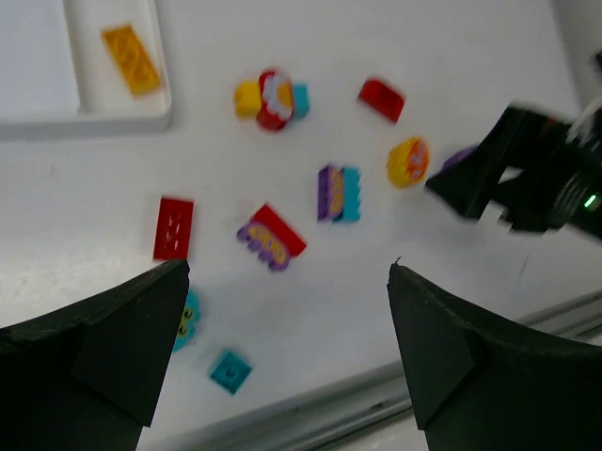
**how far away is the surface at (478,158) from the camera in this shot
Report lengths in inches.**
Roughly 12.6 in from the viewpoint.

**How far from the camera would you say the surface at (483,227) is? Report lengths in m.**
The surface at (483,227) sits about 0.528 m away.

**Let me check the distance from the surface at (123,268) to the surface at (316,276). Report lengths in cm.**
Straight line: 20.3 cm.

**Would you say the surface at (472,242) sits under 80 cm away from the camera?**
Yes.

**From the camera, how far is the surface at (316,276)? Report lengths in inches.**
It's roughly 16.8 in from the lens.

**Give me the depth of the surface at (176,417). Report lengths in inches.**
Roughly 13.9 in from the viewpoint.

